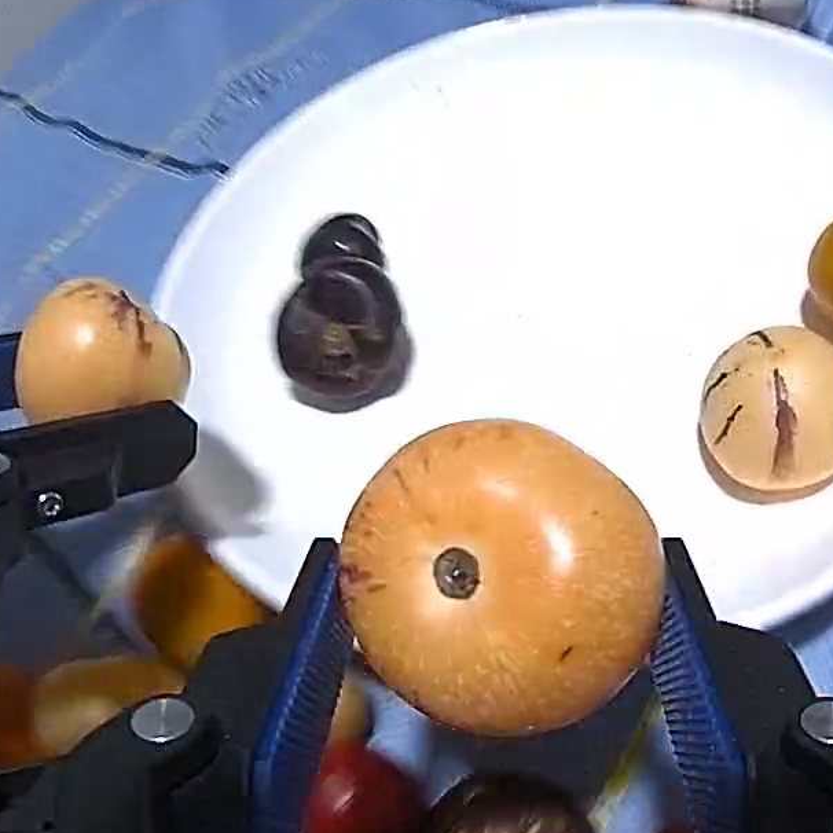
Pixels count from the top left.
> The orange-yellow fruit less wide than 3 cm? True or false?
false
